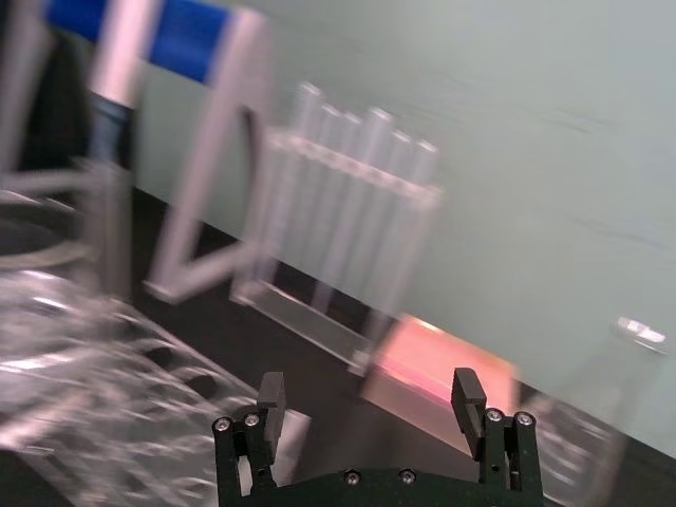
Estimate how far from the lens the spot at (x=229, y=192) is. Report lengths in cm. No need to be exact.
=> Seen from the camera, the spot at (x=229, y=192) lies at a depth of 95 cm.
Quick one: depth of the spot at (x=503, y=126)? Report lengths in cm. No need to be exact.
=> The estimated depth of the spot at (x=503, y=126) from the camera is 66 cm.
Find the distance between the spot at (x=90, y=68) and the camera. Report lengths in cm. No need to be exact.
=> Measured from the camera, the spot at (x=90, y=68) is 53 cm away.
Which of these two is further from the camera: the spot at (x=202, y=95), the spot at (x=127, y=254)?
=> When the spot at (x=202, y=95) and the spot at (x=127, y=254) are compared by camera distance, the farther is the spot at (x=202, y=95).
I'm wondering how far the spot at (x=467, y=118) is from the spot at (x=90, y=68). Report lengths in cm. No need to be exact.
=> The distance from the spot at (x=90, y=68) to the spot at (x=467, y=118) is 55 cm.
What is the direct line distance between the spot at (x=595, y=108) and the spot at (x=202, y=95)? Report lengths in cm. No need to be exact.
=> Straight-line distance, the spot at (x=595, y=108) to the spot at (x=202, y=95): 73 cm.
